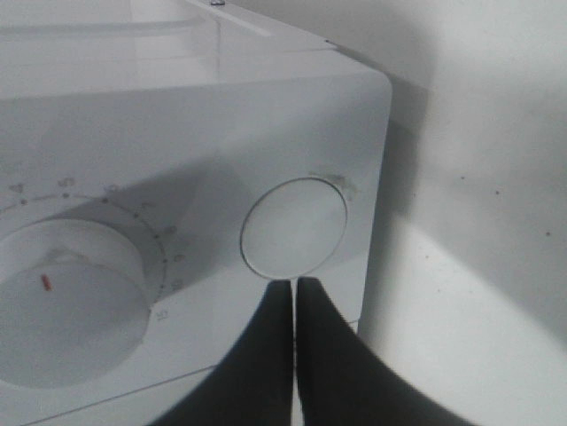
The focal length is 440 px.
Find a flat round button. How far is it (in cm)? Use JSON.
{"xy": [293, 221], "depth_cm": 13.0}
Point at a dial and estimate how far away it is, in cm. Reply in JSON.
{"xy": [62, 301], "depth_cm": 9.6}
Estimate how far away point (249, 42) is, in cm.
16.0
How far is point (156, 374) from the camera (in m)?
0.139
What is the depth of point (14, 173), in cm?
9.5
